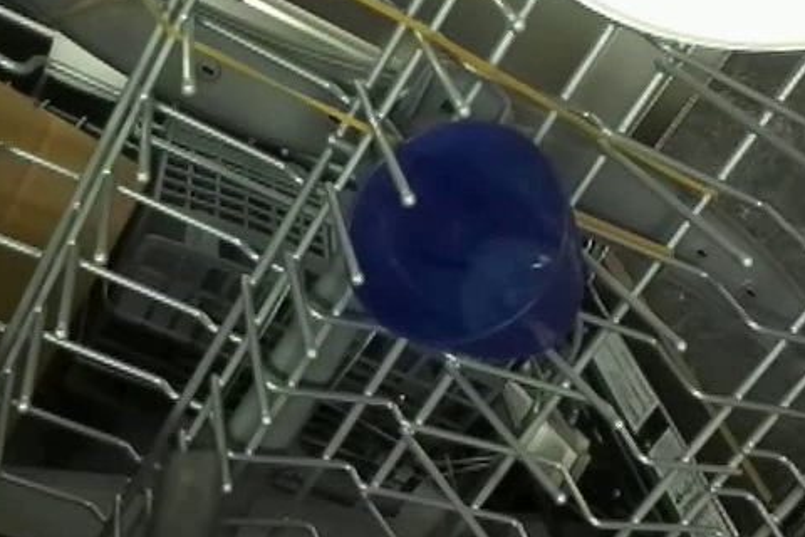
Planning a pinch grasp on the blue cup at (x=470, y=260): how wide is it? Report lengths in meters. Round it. 0.07 m
